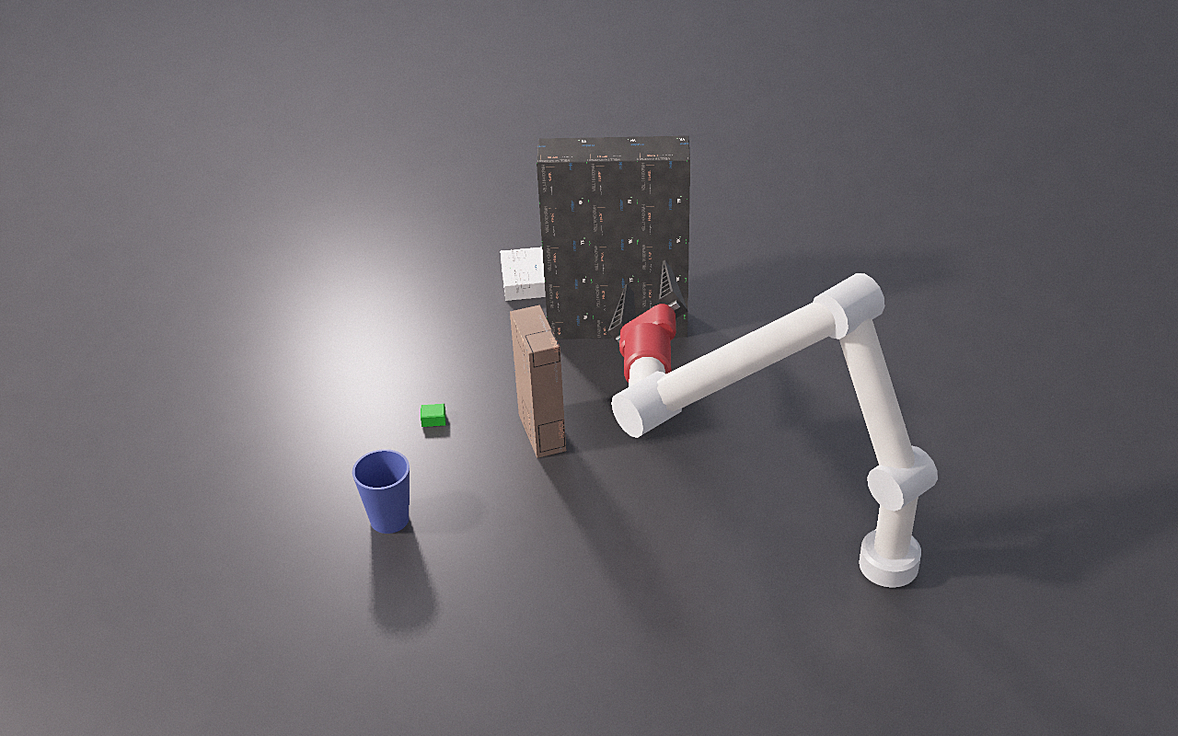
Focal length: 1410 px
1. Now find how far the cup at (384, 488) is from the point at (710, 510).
0.40 m
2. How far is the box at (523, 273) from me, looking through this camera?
2.07 m
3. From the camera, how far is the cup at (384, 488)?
1.66 m
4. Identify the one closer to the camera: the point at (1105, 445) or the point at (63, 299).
The point at (1105, 445)
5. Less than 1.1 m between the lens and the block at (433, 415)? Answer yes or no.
No
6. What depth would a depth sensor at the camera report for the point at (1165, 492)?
1.73 m
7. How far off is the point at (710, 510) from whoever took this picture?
1.73 m
